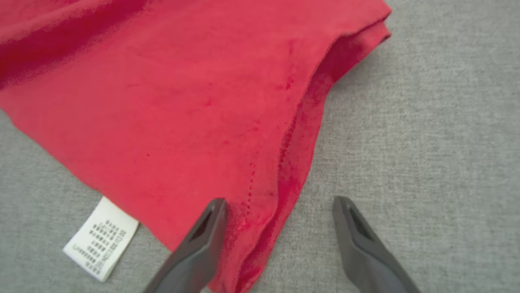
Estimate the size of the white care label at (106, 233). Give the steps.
True span ≈ 3.0 cm
Edges: (82, 267), (123, 211)
Span in the image = √((123 − 82)² + (267 − 211)²) = 69 px
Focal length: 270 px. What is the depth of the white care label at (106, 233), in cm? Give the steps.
Distance from the camera = focal length × true span ÷ span in the image = 270 × 3.0 ÷ 69 = 11.7 cm
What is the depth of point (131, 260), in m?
0.11
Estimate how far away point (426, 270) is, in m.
0.09
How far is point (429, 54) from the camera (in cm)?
12.0
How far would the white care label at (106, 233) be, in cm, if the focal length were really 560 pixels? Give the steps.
Distance from the camera = focal length × true span ÷ span in the image = 560 × 3.0 ÷ 69 = 24.3 cm
